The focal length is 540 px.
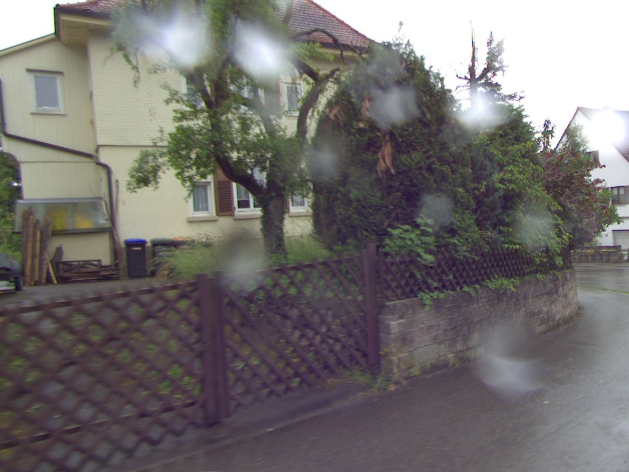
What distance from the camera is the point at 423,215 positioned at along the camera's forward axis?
7.07 m

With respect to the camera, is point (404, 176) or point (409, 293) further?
point (404, 176)

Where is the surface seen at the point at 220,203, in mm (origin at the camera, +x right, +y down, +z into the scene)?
(-2837, -976, 17210)

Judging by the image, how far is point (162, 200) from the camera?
16.6 metres

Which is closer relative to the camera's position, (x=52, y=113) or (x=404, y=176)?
(x=404, y=176)

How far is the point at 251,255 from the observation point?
1076 cm

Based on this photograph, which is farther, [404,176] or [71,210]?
[71,210]

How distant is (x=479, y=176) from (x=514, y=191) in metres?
0.86

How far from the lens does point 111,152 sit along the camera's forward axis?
16.1 m

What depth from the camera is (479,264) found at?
819cm

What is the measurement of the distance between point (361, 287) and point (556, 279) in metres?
5.95

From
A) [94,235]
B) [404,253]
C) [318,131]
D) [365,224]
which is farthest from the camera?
[94,235]

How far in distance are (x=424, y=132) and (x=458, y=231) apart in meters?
1.44

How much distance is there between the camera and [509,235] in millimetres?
8500

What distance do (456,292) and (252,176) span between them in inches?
168

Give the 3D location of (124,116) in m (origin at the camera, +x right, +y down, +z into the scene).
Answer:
(-5.31, -3.27, 16.16)

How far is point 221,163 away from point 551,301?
6424 mm

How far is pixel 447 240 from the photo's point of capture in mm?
7350

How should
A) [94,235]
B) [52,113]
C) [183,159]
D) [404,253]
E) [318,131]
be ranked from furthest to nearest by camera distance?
[52,113]
[94,235]
[183,159]
[318,131]
[404,253]

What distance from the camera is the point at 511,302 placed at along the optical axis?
26.6ft

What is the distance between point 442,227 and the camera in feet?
24.0

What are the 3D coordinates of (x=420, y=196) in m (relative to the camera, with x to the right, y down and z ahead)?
(1.42, -0.51, 7.04)

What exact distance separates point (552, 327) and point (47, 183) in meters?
14.4
